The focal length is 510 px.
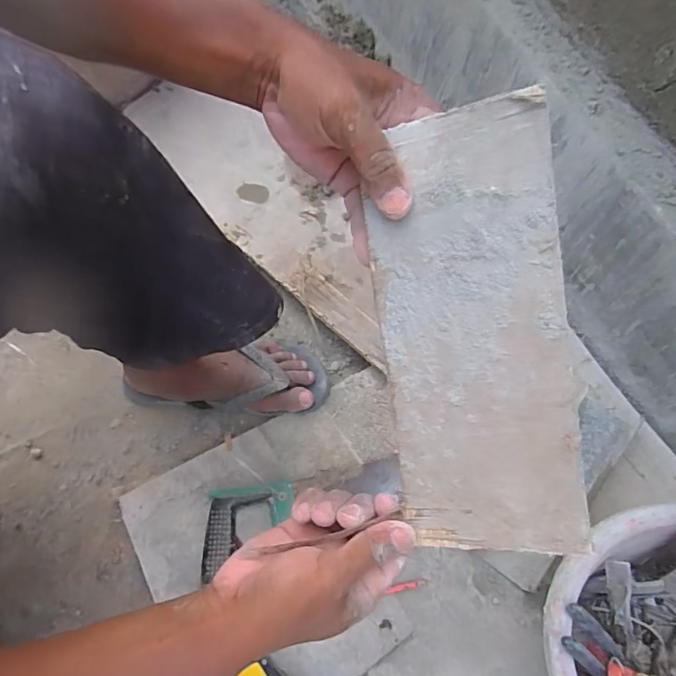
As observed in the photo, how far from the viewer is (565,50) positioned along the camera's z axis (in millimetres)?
624

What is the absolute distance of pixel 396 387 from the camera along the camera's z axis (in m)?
0.299

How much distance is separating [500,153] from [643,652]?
1.708 feet

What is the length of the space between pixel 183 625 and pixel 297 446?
0.361m

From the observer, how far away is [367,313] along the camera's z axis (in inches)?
26.41

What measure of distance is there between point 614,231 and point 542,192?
1.258 ft

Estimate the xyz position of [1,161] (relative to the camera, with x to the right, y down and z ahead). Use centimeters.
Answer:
(-15.3, -7.9, 23.9)

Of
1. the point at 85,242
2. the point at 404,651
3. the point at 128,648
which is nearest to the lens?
the point at 128,648

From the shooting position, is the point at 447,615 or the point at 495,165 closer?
the point at 495,165

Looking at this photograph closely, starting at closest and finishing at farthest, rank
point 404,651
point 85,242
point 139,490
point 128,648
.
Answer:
point 128,648 < point 85,242 < point 404,651 < point 139,490

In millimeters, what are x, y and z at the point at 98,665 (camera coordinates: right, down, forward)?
(-128, 175, 254)

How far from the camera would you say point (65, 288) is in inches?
13.07

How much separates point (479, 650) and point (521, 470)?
0.366 m

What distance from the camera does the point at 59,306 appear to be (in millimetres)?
342

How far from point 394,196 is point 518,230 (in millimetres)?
66

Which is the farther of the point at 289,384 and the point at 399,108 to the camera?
the point at 289,384

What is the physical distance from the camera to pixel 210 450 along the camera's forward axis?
0.614 m

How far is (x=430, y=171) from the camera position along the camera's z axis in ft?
0.937

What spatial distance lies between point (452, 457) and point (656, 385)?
0.444 m

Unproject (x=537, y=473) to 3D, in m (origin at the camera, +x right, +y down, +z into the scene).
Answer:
(0.107, 0.074, 0.272)

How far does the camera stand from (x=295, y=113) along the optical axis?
298mm

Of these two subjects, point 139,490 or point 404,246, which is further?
point 139,490

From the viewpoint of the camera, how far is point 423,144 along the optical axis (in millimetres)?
285
